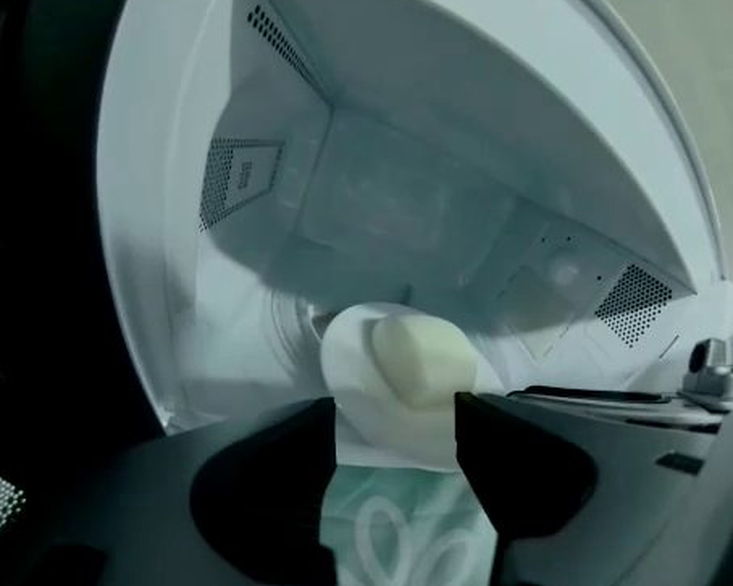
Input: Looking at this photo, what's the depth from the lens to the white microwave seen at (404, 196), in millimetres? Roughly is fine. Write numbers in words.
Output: Three hundred four millimetres.
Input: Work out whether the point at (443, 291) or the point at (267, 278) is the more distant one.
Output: The point at (443, 291).
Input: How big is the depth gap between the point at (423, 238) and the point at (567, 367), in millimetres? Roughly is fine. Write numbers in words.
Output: One hundred sixty-one millimetres.
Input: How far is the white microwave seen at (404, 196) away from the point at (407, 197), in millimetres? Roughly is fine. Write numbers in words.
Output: Five millimetres.
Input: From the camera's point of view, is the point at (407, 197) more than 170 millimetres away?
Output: Yes.
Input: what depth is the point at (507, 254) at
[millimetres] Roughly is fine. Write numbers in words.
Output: Two hundred ninety-seven millimetres.
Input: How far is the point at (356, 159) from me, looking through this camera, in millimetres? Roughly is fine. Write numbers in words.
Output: Two hundred seventy-six millimetres.
